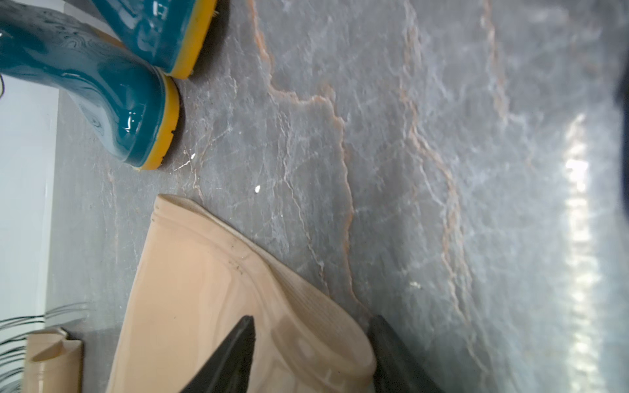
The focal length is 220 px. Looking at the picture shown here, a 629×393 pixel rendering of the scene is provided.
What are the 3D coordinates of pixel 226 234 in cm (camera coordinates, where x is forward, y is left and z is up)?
(14.6, 5.7, -2.2)

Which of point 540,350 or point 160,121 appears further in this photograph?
point 160,121

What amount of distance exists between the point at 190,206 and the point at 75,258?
323 mm

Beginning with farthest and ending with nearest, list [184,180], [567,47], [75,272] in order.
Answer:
[75,272] → [184,180] → [567,47]

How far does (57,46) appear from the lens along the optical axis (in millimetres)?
164

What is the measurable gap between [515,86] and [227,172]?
0.152 metres

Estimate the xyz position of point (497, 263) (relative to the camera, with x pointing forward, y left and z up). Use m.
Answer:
(0.076, -0.064, -0.021)

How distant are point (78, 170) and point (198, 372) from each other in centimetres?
44.5

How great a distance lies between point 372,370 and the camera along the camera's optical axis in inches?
3.40

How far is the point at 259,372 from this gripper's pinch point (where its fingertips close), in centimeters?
4.5

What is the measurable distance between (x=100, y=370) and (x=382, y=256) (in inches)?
14.57

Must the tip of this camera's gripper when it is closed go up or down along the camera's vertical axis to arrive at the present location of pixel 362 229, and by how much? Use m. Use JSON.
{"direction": "up", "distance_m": 0.037}

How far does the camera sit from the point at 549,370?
0.069 metres

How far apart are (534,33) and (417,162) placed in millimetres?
52

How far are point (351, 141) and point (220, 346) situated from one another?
0.094 meters

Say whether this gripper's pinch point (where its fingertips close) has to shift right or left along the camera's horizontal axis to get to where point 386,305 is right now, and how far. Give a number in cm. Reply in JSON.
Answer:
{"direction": "right", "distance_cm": 3.2}

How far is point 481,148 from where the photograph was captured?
3.15 inches

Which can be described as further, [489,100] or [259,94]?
[259,94]

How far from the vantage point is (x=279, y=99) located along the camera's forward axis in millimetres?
132

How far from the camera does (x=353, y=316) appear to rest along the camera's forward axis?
0.102m

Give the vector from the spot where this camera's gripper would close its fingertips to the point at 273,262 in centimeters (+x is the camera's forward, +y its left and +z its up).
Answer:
(3.1, 2.2, 1.6)

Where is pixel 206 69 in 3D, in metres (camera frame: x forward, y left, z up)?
(0.171, 0.082, 0.094)

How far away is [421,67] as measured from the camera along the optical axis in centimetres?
9.2

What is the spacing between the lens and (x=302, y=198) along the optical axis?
0.120 meters

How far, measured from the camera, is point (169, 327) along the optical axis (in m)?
0.164

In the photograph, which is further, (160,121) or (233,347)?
(160,121)

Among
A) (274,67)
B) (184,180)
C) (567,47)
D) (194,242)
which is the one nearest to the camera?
(567,47)
